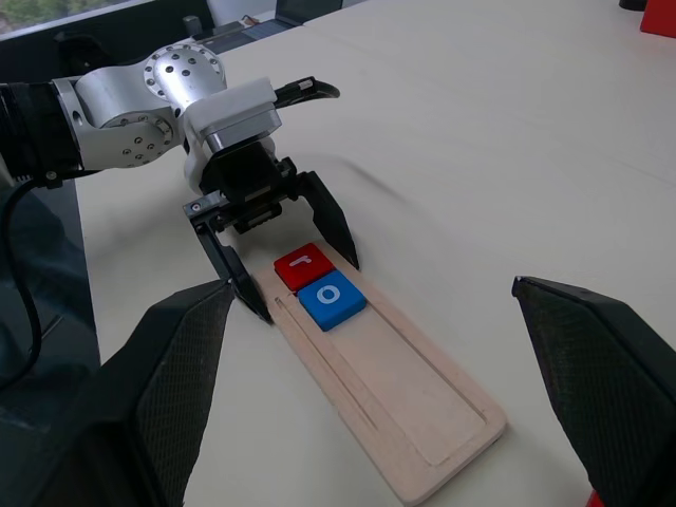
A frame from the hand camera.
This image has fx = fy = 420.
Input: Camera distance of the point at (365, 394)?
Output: It's 21.1 cm away.
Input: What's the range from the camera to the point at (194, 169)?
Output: 26.6 cm or so.
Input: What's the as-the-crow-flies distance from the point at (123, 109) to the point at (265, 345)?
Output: ~17.7 cm
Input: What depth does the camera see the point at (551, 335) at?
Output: Estimated at 8.7 cm.
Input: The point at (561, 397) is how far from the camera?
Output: It's about 8.3 cm away.
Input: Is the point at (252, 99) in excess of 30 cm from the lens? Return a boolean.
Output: False
